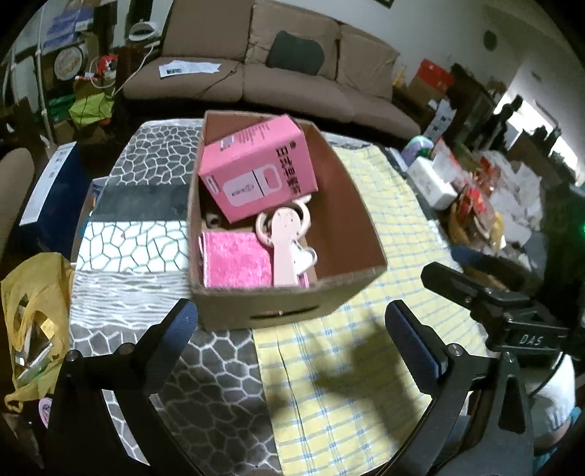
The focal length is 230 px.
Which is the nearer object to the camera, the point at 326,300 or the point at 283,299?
the point at 283,299

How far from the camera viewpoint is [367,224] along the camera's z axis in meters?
0.252

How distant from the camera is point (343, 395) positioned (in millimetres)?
253

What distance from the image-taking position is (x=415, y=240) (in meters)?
0.500

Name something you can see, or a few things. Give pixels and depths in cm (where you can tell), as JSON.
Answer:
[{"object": "pink carton", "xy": [256, 169], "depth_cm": 28.8}, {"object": "pale pink handled toy", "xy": [287, 238], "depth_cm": 31.5}, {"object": "yellow bag", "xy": [32, 293]}, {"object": "pink fuzzy cloth", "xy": [233, 260], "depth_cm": 27.5}, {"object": "grey patterned mat", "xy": [138, 183], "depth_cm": 36.2}, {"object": "yellow checked cloth", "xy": [365, 366], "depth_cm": 28.7}]

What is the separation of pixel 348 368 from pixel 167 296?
0.910ft

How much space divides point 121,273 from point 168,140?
353 millimetres

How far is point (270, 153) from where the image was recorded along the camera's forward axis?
10.90 inches

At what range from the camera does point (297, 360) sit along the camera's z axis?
0.271 metres

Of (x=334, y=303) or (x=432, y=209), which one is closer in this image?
(x=334, y=303)

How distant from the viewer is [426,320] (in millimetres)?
367

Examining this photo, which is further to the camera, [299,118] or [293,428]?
[299,118]

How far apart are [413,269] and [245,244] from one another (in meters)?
0.363

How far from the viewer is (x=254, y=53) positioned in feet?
3.423

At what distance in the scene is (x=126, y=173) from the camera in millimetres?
366

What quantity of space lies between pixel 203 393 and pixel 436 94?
8.191ft

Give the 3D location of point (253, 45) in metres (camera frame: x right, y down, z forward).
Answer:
(-0.227, -1.170, 1.008)

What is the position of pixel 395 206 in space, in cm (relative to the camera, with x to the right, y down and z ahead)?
(28.1, -7.9, 55.6)
